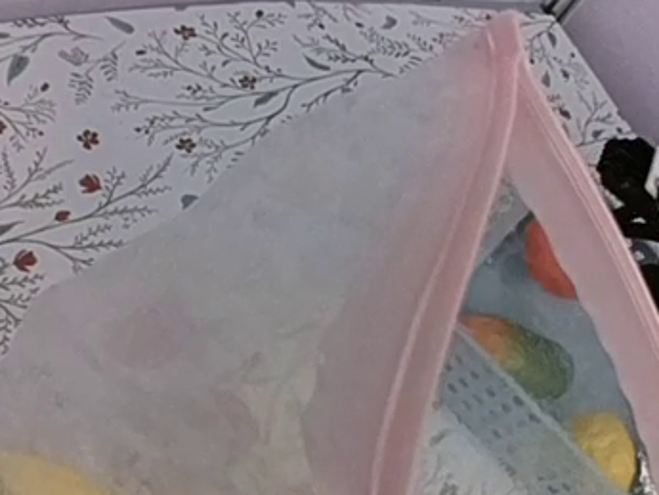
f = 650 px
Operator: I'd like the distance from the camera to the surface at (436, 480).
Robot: 41.5 cm
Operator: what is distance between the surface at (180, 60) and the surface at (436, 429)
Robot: 35.7 cm
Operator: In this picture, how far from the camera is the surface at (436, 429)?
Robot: 43.3 cm
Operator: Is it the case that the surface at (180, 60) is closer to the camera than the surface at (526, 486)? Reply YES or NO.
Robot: NO
